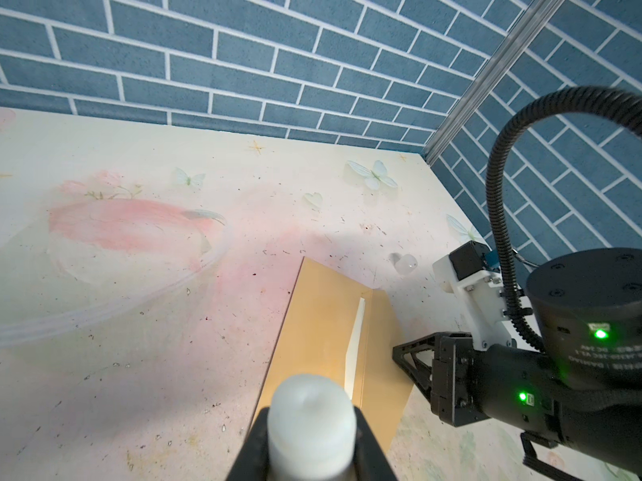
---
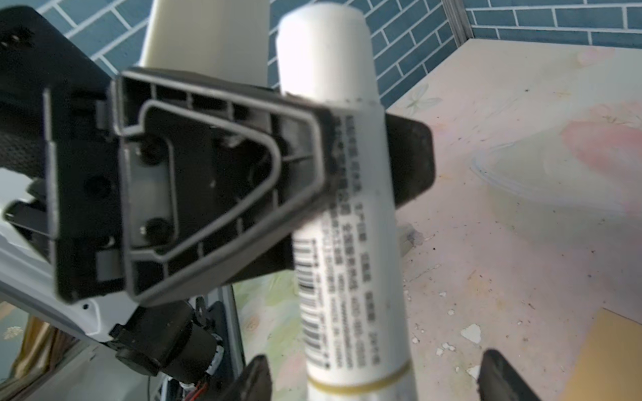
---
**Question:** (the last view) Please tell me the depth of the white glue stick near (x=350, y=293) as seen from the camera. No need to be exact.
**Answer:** 8 centimetres from the camera.

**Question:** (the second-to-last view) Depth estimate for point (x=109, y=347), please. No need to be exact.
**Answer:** It's 23 centimetres away.

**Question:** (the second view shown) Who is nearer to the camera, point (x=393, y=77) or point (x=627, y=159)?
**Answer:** point (x=627, y=159)

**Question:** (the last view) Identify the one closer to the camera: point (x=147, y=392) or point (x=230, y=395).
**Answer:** It looks like point (x=230, y=395) is nearer.

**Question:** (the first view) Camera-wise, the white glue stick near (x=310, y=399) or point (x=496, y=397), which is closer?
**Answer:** The white glue stick near (x=310, y=399) is in front.

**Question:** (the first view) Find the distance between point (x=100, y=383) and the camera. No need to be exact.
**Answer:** That's 21 centimetres.

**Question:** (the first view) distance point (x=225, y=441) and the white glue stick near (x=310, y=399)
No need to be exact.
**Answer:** 22 centimetres

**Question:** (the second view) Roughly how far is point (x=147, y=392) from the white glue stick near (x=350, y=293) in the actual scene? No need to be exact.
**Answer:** Looks like 62 centimetres.

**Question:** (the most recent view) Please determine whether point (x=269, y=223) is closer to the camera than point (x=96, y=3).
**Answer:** yes

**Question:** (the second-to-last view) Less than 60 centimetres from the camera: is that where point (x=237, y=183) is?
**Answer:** yes

